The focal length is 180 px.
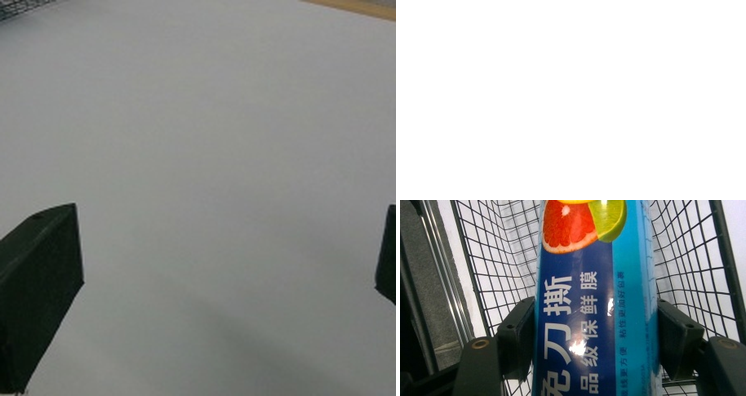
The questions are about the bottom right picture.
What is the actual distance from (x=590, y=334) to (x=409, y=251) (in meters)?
1.364

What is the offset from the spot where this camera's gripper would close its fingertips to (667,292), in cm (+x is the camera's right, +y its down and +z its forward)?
(7.9, -1.3, 5.1)

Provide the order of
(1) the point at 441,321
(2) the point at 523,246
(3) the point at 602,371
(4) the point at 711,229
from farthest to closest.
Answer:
1. (1) the point at 441,321
2. (2) the point at 523,246
3. (4) the point at 711,229
4. (3) the point at 602,371

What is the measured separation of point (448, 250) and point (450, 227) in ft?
3.035

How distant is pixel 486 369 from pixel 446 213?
9.19 inches

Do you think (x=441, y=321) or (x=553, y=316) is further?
(x=441, y=321)

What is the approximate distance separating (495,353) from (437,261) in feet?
3.865

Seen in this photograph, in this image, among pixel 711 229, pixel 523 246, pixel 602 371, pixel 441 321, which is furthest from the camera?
pixel 441 321

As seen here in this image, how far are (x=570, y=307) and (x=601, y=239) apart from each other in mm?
28

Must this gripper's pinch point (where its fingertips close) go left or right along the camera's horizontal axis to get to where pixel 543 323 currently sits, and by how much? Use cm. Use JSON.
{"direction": "left", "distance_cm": 2.2}

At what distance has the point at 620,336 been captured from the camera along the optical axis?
0.203ft

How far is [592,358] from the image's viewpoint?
0.204ft

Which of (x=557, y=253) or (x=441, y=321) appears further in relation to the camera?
(x=441, y=321)

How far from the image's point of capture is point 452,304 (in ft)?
3.197

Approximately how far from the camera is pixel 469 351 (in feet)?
0.201

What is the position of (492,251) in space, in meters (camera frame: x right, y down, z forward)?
(-0.087, -0.050, 0.191)

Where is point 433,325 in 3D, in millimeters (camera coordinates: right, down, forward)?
(-815, 158, 1021)

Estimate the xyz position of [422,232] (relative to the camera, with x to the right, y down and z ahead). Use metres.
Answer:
(-0.835, -0.365, 0.974)

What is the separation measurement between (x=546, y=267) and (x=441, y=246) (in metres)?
1.155

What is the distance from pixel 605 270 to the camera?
0.064 m

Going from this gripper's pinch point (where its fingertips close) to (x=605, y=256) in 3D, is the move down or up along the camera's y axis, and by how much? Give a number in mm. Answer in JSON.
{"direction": "up", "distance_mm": 23}

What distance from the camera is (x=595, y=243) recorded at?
0.066 meters

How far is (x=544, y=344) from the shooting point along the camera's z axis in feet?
0.229

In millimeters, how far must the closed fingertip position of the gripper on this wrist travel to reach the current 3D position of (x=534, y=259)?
102

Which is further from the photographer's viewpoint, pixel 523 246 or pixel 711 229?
pixel 523 246

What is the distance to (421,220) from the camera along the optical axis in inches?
38.10

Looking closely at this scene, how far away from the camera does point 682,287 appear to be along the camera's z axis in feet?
0.530
